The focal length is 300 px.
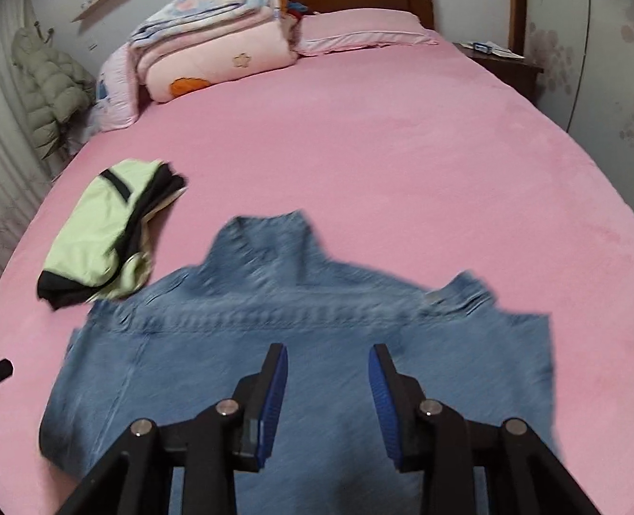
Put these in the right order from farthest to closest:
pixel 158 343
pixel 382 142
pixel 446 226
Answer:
pixel 382 142 → pixel 446 226 → pixel 158 343

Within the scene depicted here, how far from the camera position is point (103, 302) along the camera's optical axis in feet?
1.064

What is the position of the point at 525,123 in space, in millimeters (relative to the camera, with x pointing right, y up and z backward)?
(477, 320, -498)

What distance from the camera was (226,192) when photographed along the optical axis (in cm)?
46.6

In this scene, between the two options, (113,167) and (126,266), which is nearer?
(126,266)

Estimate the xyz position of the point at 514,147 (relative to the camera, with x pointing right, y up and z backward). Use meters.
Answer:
(0.374, 0.219, -0.438)

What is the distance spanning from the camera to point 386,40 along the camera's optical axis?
3.309 ft

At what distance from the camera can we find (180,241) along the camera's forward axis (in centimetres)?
41.0

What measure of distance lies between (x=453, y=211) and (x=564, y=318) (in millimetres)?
199

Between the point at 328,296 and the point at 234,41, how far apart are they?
1.089 meters

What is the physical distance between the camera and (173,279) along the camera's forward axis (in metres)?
0.350

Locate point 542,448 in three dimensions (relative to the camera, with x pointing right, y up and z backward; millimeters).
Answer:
(60, -50, -48)

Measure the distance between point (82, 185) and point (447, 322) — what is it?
3.417 feet

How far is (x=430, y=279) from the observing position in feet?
0.979

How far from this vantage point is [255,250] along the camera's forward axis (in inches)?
14.20

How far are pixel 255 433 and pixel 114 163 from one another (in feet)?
3.173

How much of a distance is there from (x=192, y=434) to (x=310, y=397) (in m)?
0.196

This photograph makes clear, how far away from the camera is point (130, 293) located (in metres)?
0.353

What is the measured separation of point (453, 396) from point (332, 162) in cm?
38.9

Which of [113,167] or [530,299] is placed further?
[113,167]

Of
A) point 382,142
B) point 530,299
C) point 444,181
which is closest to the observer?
point 530,299

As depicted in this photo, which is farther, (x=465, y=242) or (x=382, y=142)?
(x=382, y=142)

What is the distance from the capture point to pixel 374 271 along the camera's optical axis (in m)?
0.310
